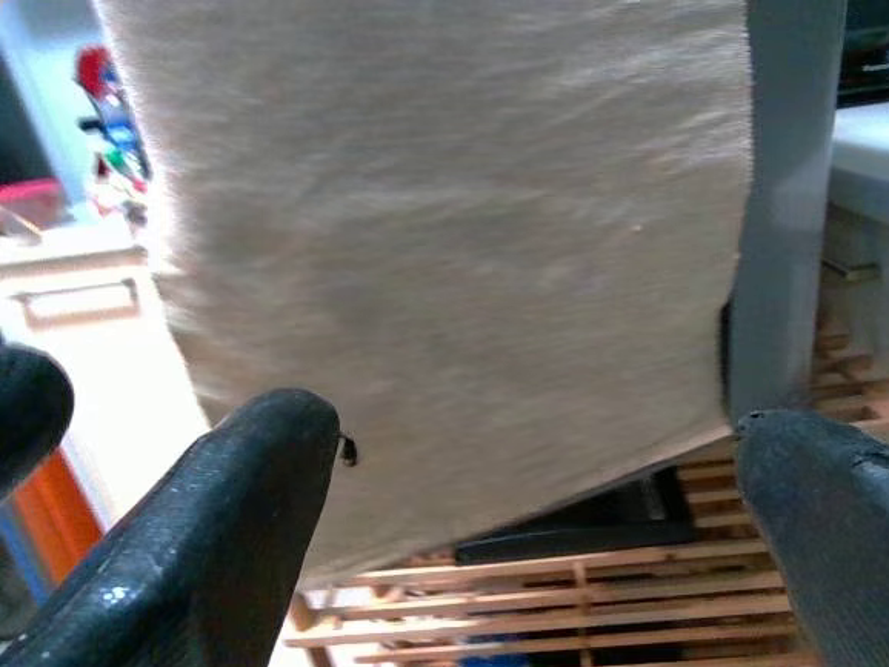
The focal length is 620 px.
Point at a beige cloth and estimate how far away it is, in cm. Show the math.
Location: (445, 231)
Opposite edges: (162, 293), (728, 293)
Size in the image = 728 - 162 = 566 px
Physical size: about 29.7 cm
Distance = focal length * physical size / size in the image = 620 * 29.7 / 566 = 32.5 cm
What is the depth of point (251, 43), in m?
0.26
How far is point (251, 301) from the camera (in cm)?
29.7
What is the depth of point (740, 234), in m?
0.34
